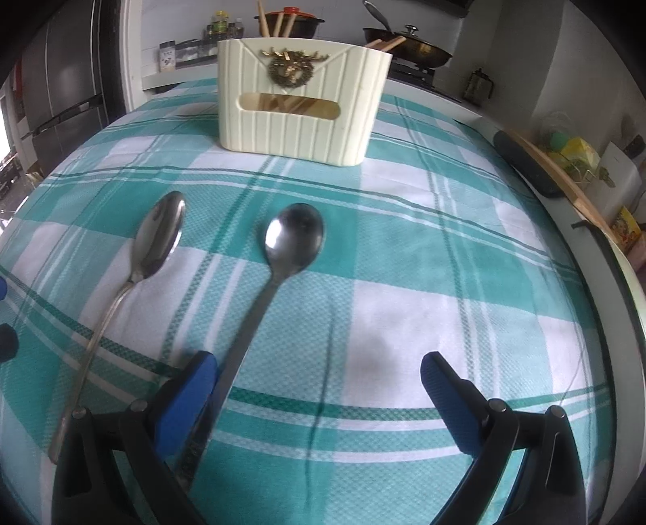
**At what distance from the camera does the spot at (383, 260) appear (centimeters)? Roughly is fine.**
Estimated at 17cm.

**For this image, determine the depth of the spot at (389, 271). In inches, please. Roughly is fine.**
Somewhere near 6in.

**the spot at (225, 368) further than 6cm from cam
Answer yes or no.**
yes

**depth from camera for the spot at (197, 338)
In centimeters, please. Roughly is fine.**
Depth: 12cm.

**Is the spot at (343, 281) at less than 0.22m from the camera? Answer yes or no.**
yes

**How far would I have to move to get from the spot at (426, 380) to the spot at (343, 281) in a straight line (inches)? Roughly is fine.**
~3in

